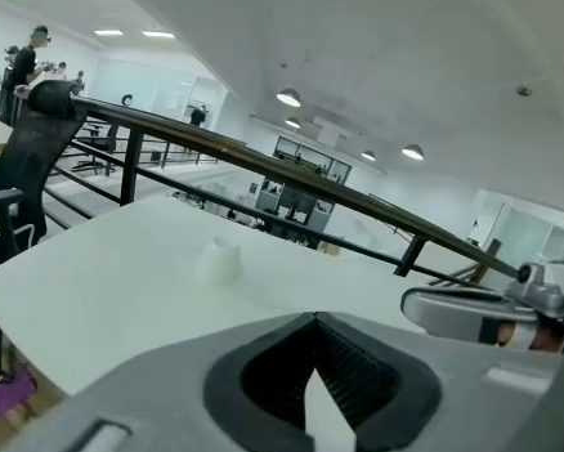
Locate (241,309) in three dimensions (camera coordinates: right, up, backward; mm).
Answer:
(-78, -154, -348)

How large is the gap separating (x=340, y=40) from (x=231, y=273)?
4198 mm

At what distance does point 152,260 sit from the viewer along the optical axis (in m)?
0.37

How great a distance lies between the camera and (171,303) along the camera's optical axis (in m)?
0.30

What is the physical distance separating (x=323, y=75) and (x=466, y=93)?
306.7cm

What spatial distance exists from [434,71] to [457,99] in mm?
812

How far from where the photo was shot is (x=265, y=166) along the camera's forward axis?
714 mm

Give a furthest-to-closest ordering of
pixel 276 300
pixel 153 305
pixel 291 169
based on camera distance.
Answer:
pixel 291 169
pixel 276 300
pixel 153 305

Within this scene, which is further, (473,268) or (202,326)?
(473,268)

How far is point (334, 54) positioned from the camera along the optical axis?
9.746 feet

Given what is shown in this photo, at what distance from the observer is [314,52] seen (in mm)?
3056

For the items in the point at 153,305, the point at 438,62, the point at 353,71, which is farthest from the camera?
the point at 353,71

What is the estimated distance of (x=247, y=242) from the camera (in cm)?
59.2

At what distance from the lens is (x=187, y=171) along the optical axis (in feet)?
12.77

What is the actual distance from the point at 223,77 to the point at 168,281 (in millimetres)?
4753

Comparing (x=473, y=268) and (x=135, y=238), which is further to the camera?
(x=473, y=268)

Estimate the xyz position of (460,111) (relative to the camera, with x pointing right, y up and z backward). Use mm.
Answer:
(3583, 2402, -2610)

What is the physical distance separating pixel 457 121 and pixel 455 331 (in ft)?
17.09

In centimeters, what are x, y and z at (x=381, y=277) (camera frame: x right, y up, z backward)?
(39.5, -21.2, -70.2)

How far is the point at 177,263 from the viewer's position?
396 millimetres

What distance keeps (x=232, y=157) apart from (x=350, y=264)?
0.61 metres

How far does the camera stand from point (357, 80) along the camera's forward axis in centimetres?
347.6

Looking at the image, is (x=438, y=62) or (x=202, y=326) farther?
(x=438, y=62)
